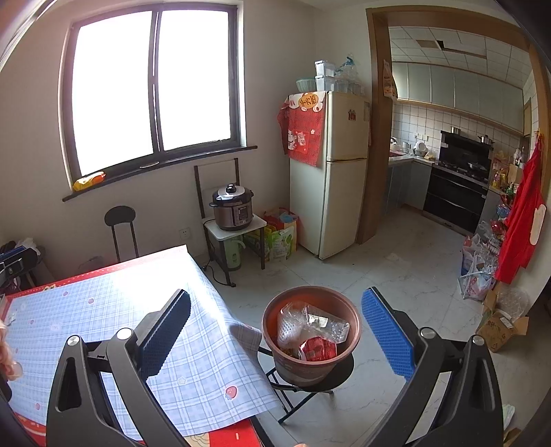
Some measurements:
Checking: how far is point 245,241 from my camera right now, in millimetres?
1901 millimetres
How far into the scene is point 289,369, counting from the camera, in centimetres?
46.6 centimetres
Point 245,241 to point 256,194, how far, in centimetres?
43.4 centimetres
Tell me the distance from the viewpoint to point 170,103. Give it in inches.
49.3 inches
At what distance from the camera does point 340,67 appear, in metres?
1.177 metres
